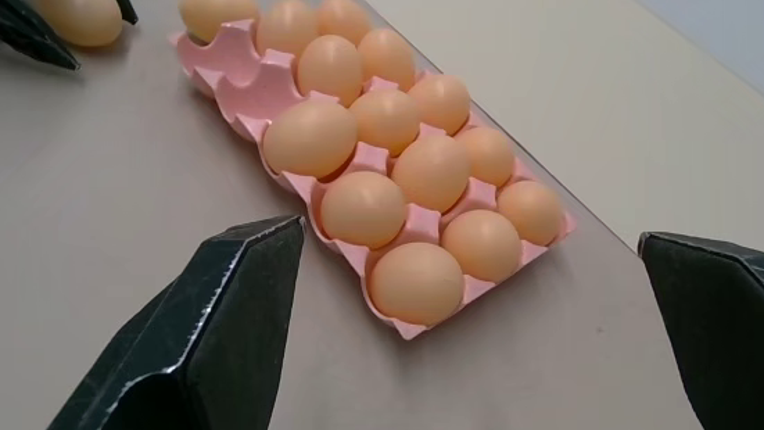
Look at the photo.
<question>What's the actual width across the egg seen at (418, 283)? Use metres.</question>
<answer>0.043 m</answer>
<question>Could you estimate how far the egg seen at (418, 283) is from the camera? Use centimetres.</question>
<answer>24.1 cm</answer>
